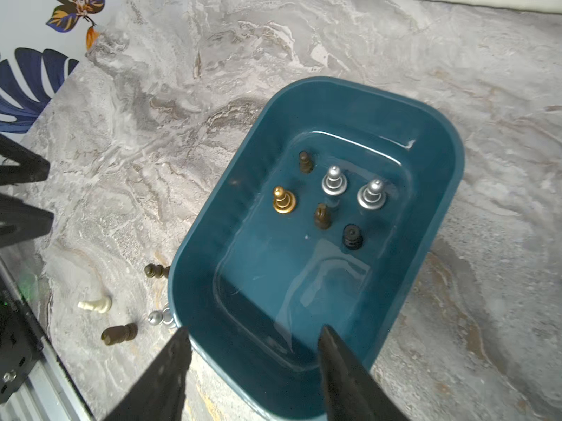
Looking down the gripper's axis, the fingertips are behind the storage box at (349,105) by 18 centimeters.
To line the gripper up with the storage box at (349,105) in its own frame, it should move 9 centimeters right and 7 centimeters up.
